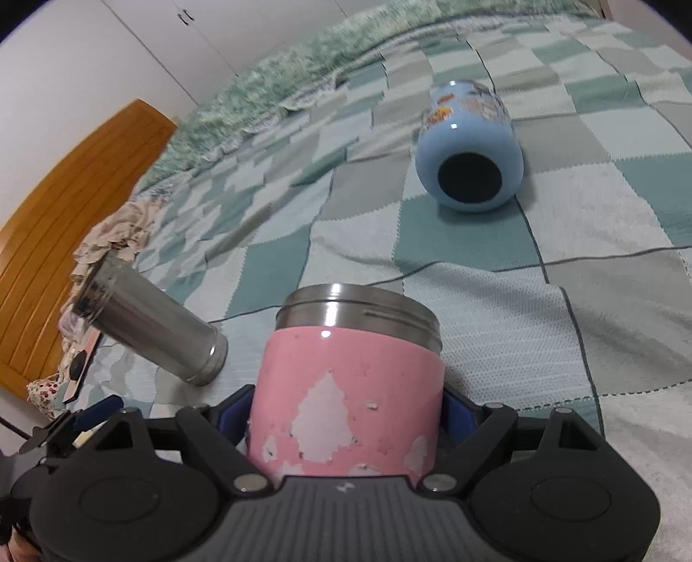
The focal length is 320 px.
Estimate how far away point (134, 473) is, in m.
0.051
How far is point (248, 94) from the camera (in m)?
0.901
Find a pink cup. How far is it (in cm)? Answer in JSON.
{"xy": [353, 381], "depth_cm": 9.3}
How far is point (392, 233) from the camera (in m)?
0.259
